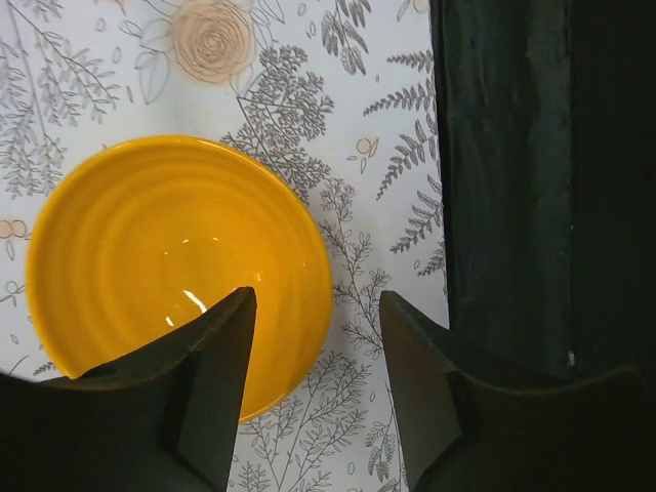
Is the bowl at (162, 224) on the gripper's right or left side?
[A] left
[B] right
[A]
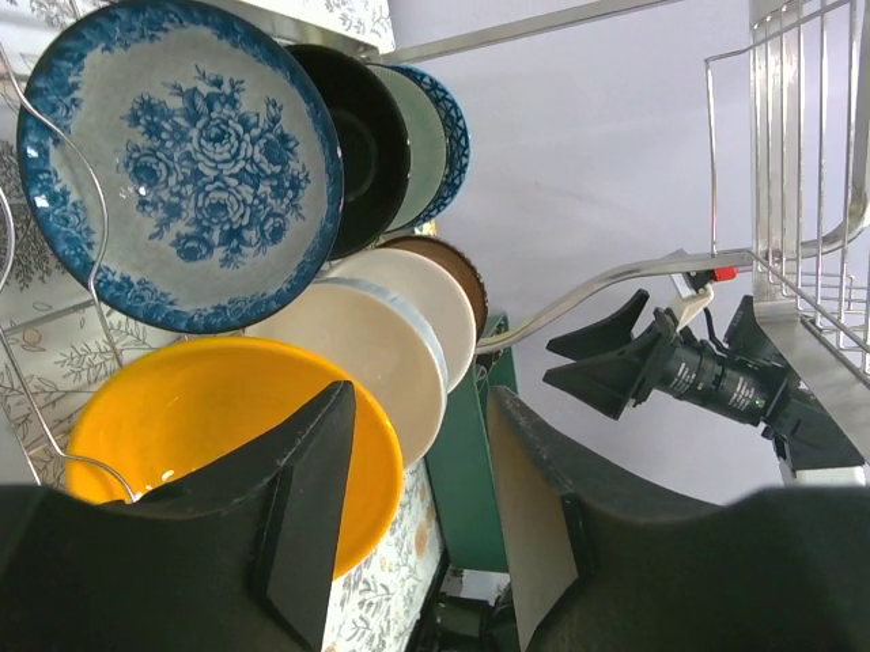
Is the blue-patterned bowl at (200, 125) on the gripper's right or left side?
[A] right
[B] left
[B]
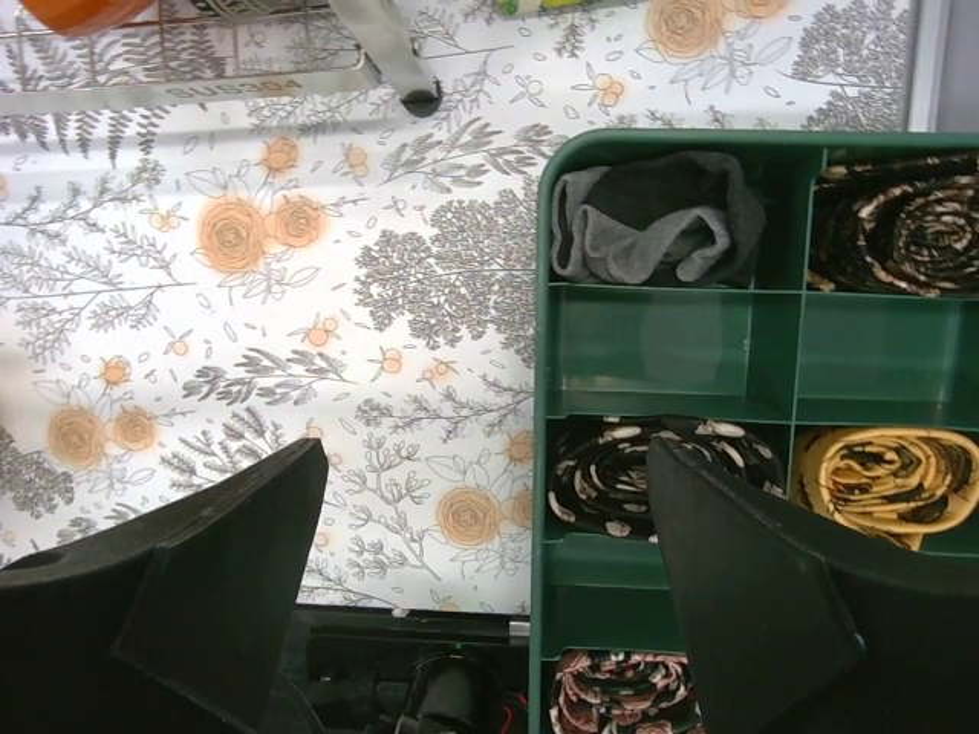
Is the green compartment tray at (776, 358) on the gripper's right or left side?
[A] left
[B] right
[B]
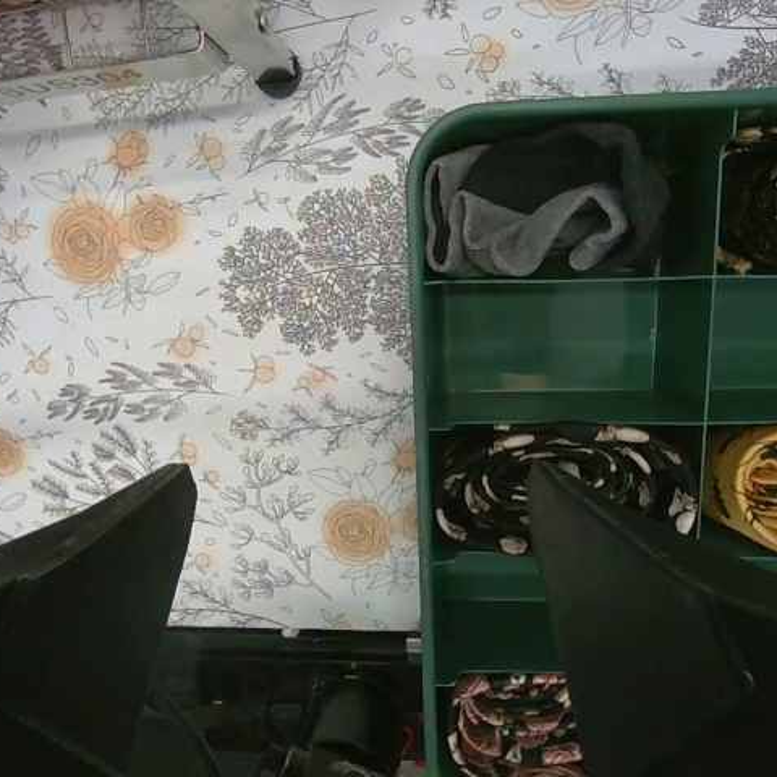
Is the green compartment tray at (696, 348) on the gripper's right or left side?
[A] right
[B] left
[A]
